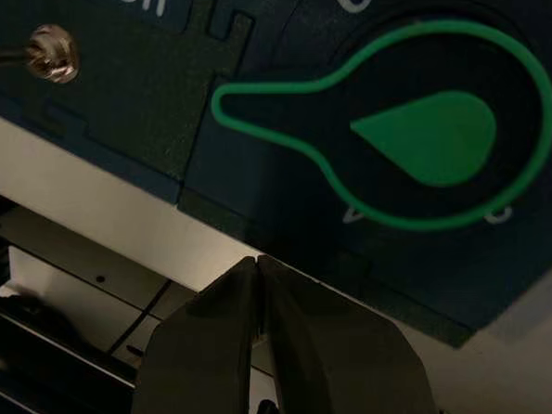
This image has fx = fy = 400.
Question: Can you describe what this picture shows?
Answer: A dim close-up shows dark gripper fingers at the bottom pointing toward a dark blue and green panel with a bright green teardrop design and a small metal piece at the upper left.

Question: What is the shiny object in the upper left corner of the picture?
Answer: A small metal knob or tip

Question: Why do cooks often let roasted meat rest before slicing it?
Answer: Resting helps the meat hold on to more of its juices when it is cut.

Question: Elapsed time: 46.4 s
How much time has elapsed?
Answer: The elapsed time is 46.4 seconds.

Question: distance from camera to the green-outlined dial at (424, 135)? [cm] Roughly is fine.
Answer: The green-outlined dial at (424, 135) lies at roughly 10 cm from the camera.

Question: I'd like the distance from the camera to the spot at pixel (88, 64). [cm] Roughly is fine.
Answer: The spot at pixel (88, 64) has a depth from the camera of 11 cm.

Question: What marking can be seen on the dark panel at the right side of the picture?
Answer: It has a solid green teardrop shape surrounded by a thick green outline.

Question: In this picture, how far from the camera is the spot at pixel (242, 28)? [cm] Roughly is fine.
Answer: Along the camera's viewing axis, the spot at pixel (242, 28) is 10 cm out.

